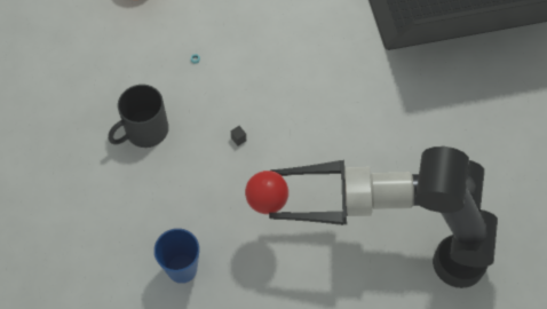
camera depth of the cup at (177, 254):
4 feet
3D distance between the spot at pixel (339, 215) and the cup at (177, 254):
1 foot
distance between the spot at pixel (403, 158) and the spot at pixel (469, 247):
1 foot
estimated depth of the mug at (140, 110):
5 feet
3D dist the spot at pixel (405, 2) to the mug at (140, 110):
2 feet
